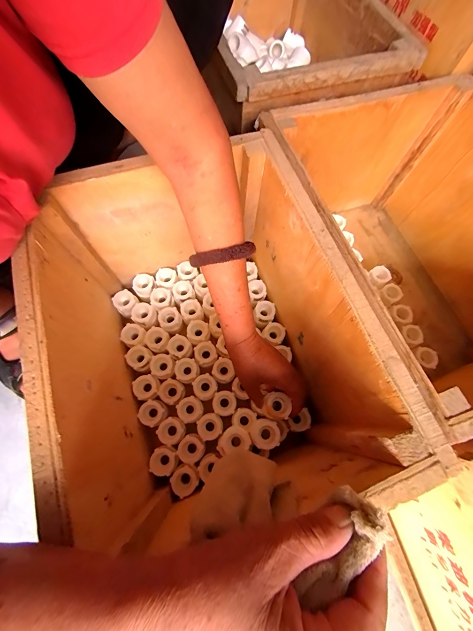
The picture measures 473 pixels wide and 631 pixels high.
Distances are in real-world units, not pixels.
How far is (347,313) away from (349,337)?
0.088 feet

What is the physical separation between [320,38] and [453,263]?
1.869 feet

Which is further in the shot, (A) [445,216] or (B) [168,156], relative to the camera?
(A) [445,216]

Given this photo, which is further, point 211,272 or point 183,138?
point 211,272

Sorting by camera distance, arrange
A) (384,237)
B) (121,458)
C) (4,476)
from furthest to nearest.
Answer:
(384,237)
(4,476)
(121,458)

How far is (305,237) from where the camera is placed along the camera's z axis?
29.5cm

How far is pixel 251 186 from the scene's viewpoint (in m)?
0.358

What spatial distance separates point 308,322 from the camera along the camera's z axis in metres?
0.366

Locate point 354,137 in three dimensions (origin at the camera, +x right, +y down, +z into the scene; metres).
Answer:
(0.188, -0.281, 0.424)

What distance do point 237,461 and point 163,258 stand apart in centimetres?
34.4

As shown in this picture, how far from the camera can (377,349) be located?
24.2 centimetres

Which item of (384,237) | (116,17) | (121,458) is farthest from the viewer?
(384,237)

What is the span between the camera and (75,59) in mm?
175

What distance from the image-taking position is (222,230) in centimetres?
28.4

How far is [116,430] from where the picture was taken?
322mm

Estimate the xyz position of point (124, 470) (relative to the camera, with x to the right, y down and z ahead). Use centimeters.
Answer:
(-12.9, 17.9, 30.8)

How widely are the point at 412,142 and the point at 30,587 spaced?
0.709 metres

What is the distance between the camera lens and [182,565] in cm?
14.9

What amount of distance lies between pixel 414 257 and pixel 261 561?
24.76 inches

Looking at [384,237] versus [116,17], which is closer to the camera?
[116,17]

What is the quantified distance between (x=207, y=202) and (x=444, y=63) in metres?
0.507

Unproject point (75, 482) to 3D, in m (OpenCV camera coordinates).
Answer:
(-0.126, 0.131, 0.210)

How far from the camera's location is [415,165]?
517 millimetres
